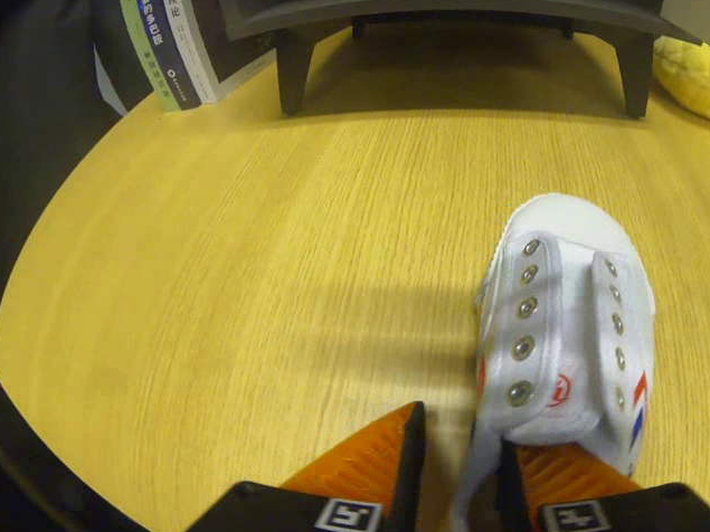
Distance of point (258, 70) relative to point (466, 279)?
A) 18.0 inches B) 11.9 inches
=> A
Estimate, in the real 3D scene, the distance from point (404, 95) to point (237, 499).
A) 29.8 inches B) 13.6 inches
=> B
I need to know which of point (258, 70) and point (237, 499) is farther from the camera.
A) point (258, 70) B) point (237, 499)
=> A
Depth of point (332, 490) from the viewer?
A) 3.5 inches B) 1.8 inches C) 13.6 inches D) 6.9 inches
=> A
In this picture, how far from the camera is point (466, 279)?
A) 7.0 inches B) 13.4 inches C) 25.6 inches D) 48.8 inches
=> A
